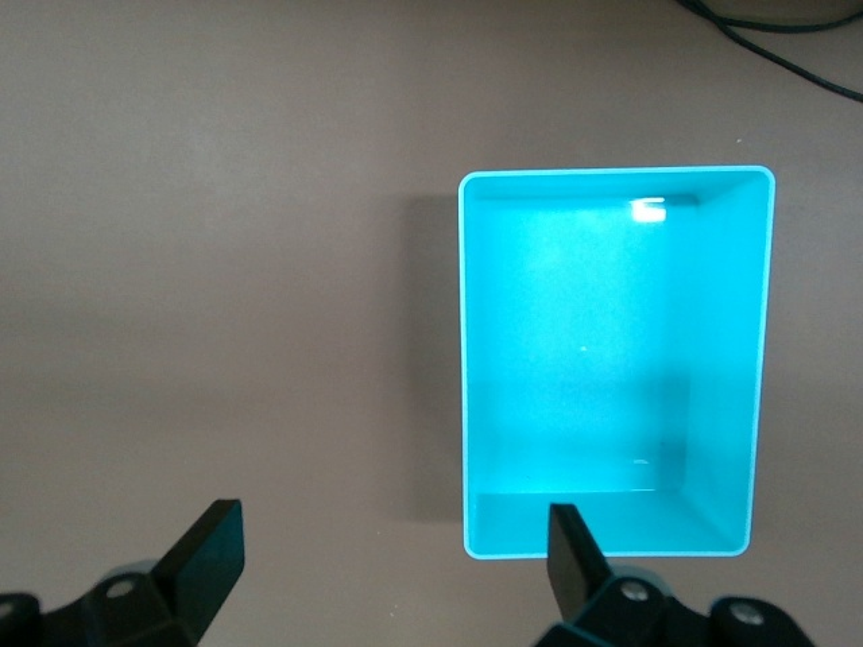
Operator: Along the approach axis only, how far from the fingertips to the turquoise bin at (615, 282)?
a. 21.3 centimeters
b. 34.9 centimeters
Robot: b. 34.9 centimeters
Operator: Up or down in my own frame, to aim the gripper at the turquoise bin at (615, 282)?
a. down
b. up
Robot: b. up
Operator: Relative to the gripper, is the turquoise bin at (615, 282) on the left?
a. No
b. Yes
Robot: a. No
